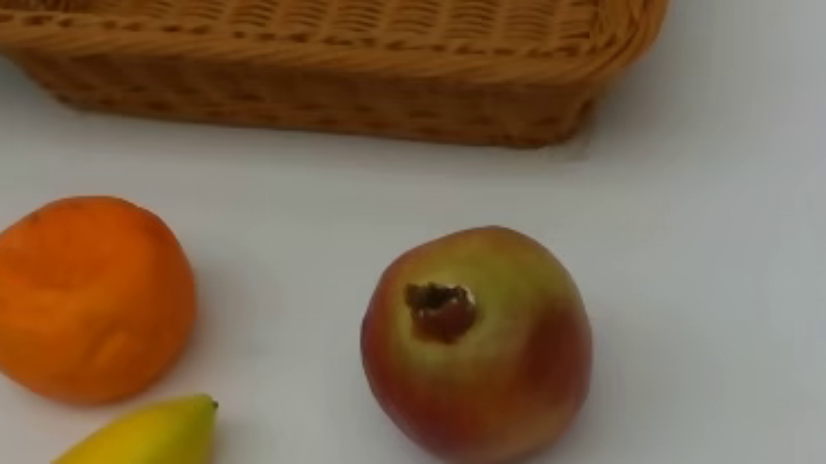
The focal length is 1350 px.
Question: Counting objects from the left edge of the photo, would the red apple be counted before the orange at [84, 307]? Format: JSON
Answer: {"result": "no"}

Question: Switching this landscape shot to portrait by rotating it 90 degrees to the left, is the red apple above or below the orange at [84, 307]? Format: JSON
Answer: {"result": "above"}

